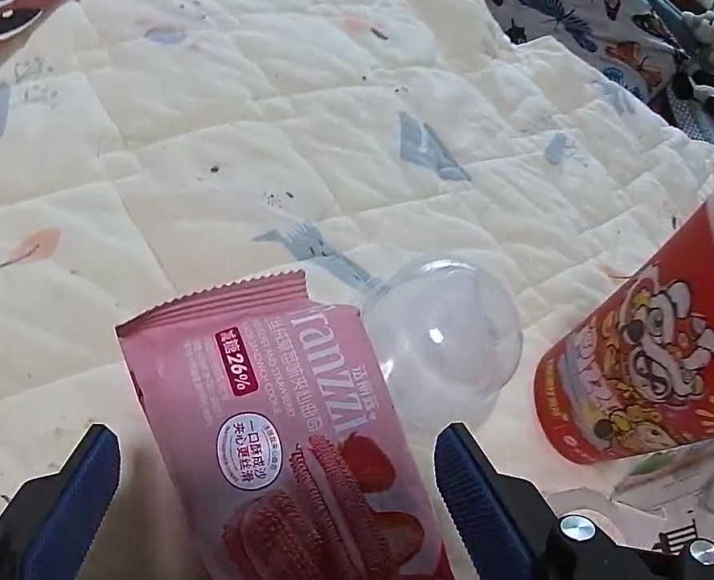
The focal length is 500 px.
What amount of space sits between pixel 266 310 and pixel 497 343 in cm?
8.9

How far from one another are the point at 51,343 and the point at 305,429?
8.8 centimetres

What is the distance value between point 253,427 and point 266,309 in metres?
0.035

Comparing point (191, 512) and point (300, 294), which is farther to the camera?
point (300, 294)

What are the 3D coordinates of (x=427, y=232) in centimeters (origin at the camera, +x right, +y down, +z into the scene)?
(3.1, -2.5, 21.6)

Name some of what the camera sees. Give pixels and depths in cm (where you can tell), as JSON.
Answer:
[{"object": "red cup", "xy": [686, 342], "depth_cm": 12.4}, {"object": "pink wafer packet", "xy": [296, 483], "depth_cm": 11.4}, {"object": "clear dome lid", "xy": [441, 350]}, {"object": "quilted cover", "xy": [131, 141], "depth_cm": 18.6}]

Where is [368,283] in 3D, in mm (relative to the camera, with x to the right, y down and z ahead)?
(5, -2, 191)

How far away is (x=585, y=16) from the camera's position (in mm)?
1110

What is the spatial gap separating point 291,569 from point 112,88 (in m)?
0.210

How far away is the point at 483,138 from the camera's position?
0.272 m

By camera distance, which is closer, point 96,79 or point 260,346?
point 260,346

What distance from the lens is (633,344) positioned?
144 mm

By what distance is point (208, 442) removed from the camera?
0.377ft

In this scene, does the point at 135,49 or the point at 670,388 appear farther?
the point at 135,49

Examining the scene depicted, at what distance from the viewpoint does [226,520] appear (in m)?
0.106

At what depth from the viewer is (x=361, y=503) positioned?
116 mm

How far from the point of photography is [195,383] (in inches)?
4.79

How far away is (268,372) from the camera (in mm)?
127
